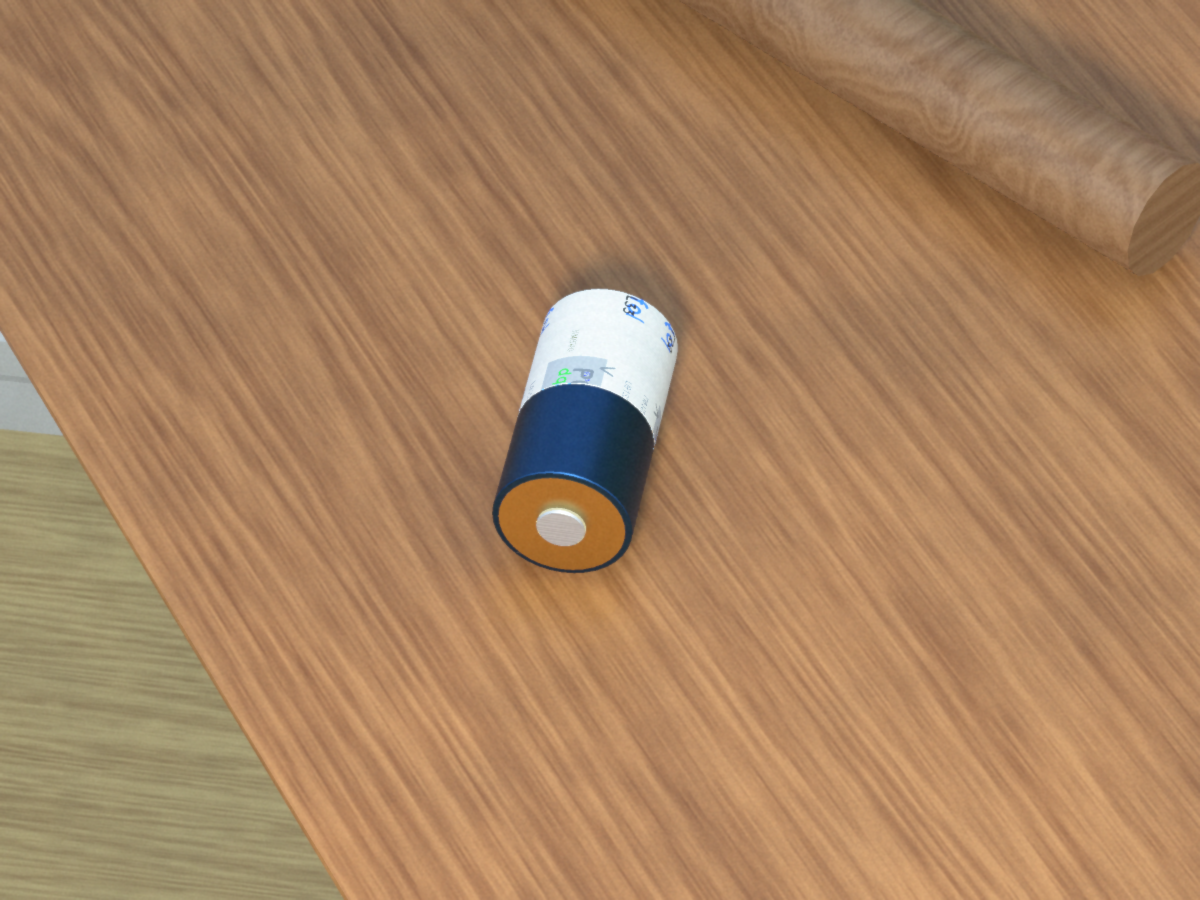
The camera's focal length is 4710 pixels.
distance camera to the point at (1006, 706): 33 inches
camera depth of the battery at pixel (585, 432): 34 inches
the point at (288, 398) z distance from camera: 35 inches
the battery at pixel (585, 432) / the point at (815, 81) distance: 5 inches
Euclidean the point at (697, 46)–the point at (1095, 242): 4 inches
